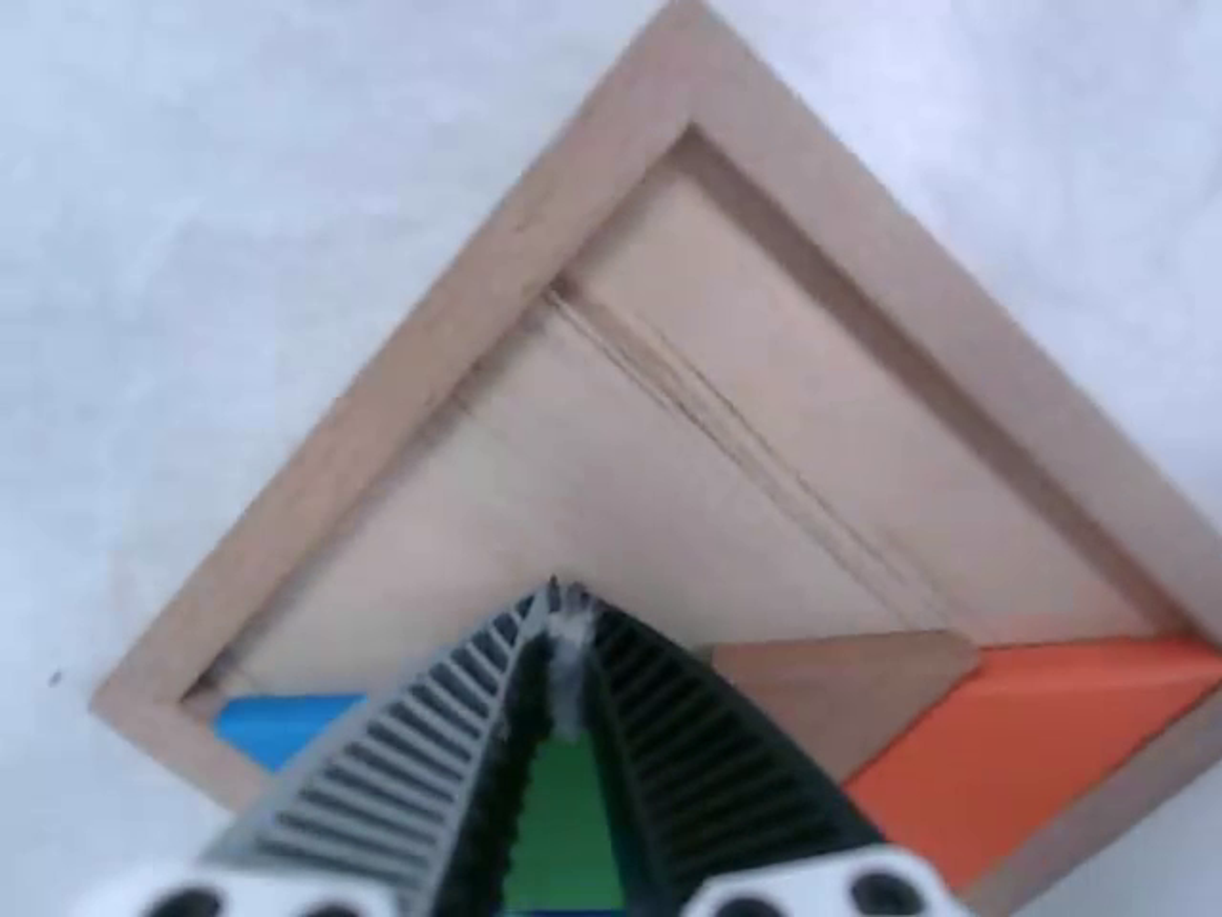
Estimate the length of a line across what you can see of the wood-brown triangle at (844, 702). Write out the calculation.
Real span ≈ 2.1 cm
Endpoints: (840, 636), (850, 775)
Apparent span = √((850 − 840)² + (775 − 636)²) = 139 px
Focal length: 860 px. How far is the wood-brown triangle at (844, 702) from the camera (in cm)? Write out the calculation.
Depth = focal length × real span / apparent span = 860 × 2.1 / 139 = 13.0 cm
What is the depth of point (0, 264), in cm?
11.1
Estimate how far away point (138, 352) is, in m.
0.114
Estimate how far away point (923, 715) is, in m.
0.124
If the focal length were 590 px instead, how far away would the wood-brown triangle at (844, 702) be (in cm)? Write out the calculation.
Depth = focal length × real span / apparent span = 590 × 2.1 / 139 = 8.9 cm
